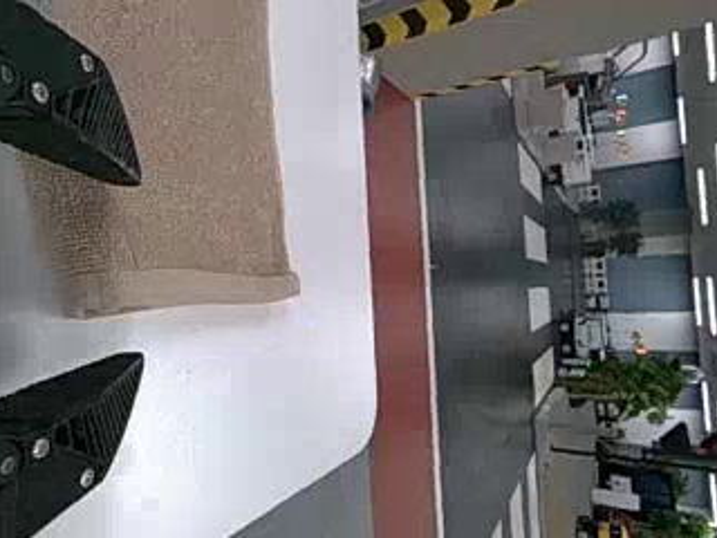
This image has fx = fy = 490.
Could you work out the distance between the surface at <272, 75> and the surface at <545, 494> (feet)? A rough figure will do.
A string stretched from the surface at <272, 75> to the surface at <545, 494> would measure 22 ft.
From the camera's point of view, is the surface at <272, 75> more than 2.7 ft away?
No.
Of the surface at <404, 137> and the surface at <693, 406>, which sits deeper in the scene?
Of the surface at <404, 137> and the surface at <693, 406>, the one with the larger depth is the surface at <693, 406>.
Tell me the depth offset from the surface at <104, 332> to the surface at <686, 492>. Use feet. A rough figure will do.
Measured from the camera, the surface at <686, 492> sits behind the surface at <104, 332> by 36 ft.
